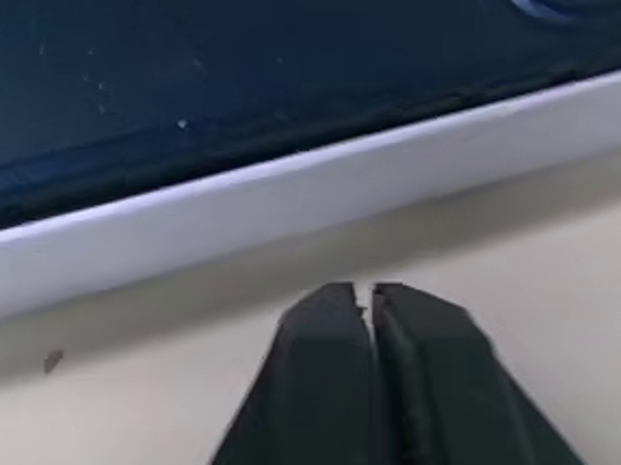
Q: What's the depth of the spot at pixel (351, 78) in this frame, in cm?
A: Roughly 12 cm.
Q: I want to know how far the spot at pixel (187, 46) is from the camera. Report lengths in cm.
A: 12 cm or so.
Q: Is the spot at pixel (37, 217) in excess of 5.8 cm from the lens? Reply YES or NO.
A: YES
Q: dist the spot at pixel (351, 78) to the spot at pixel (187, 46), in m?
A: It comes to 0.02 m.
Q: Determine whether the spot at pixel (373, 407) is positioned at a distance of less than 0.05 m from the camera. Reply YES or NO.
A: NO
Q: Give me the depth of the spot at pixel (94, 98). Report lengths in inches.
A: That's 5 in.
